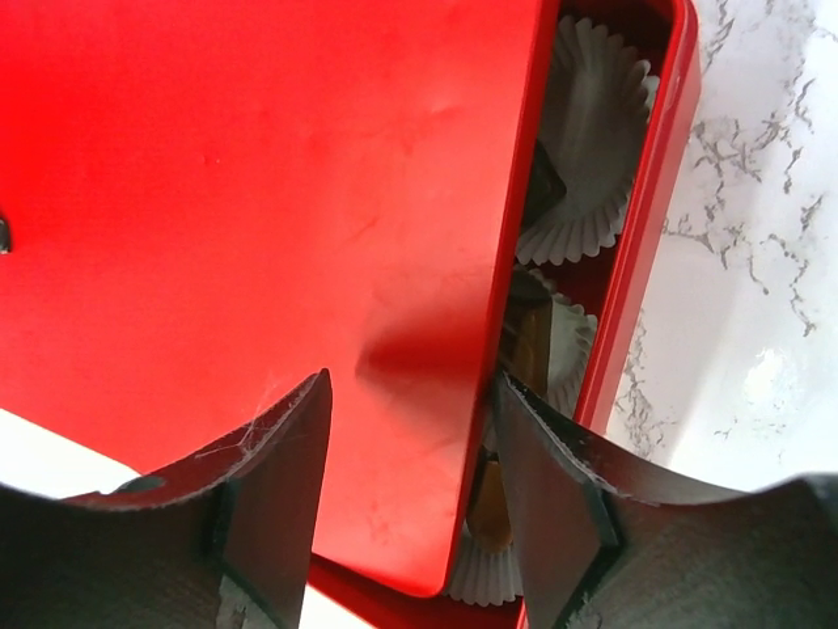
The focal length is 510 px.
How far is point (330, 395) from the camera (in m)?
0.147
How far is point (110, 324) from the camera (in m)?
0.204
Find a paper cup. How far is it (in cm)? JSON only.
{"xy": [600, 91], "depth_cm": 16.2}
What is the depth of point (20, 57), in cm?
20.1
